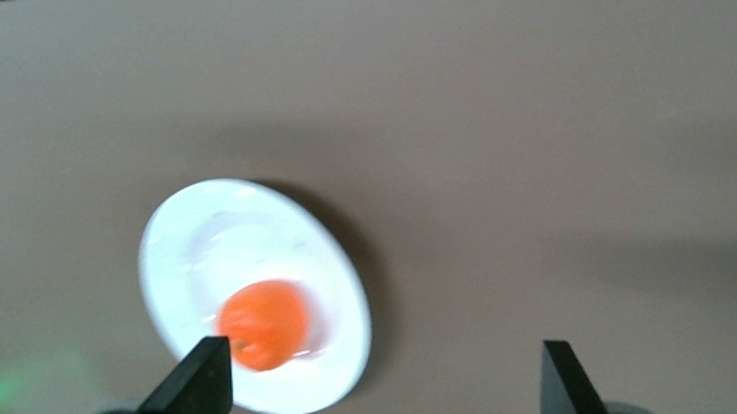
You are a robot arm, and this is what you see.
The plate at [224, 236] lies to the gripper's left.
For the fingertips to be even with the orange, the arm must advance 255mm.
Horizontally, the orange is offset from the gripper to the left.
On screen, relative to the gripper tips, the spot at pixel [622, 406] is lower.
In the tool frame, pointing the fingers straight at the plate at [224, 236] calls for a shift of 166mm to the left and 43mm down.
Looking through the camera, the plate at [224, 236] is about 467mm away.
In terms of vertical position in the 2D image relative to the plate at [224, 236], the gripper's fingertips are further down.
